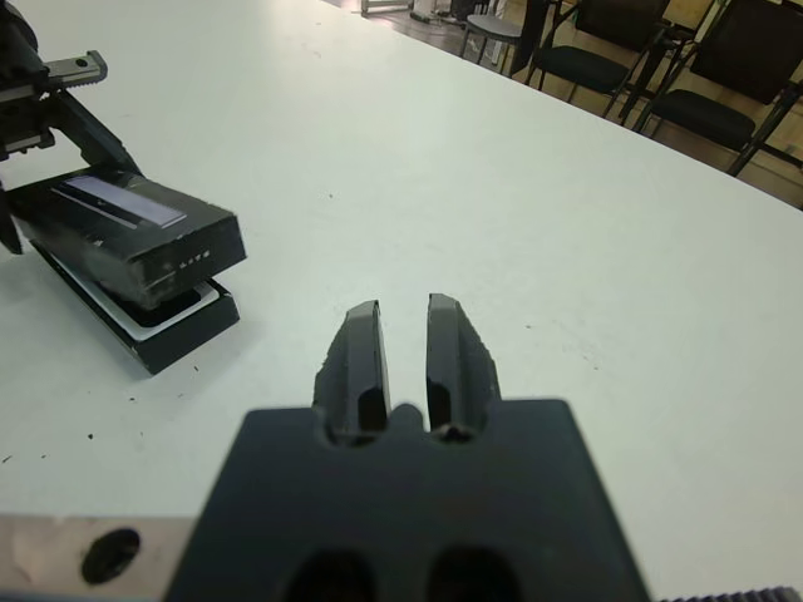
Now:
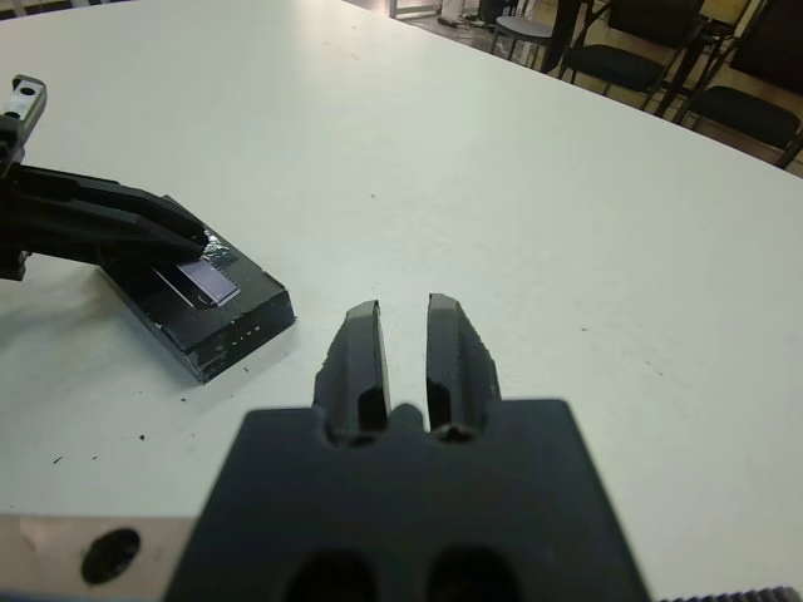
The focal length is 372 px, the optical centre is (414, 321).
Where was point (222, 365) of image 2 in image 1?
[169, 362]
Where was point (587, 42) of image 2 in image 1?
[556, 43]
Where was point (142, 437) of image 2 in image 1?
[91, 435]
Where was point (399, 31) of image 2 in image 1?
[365, 30]
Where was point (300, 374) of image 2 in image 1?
[254, 372]
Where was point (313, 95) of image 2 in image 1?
[273, 92]
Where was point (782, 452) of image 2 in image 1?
[703, 437]
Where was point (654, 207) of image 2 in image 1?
[600, 210]
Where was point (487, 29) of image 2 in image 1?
[459, 26]
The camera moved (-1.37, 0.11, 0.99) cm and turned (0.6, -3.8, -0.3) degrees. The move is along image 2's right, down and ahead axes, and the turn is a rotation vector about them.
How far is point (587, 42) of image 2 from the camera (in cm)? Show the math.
Match in image 1: (556, 43)
Lens distortion: small
Without the rotation = (556, 43) rotated by (-0.6, 3.8, 0.3) degrees = (585, 42)
Disparity in x = 585 − 587 = -2 px, too small to triangulate
Depth ≈ 252.9 cm
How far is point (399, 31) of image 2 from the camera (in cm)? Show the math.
Match in image 1: (365, 30)
Lens distortion: small
Without the rotation = (365, 30) rotated by (-0.6, 3.8, 0.3) degrees = (392, 38)
Disparity in x = 392 − 399 = -7 px, too small to triangulate
Depth ≈ 61.9 cm
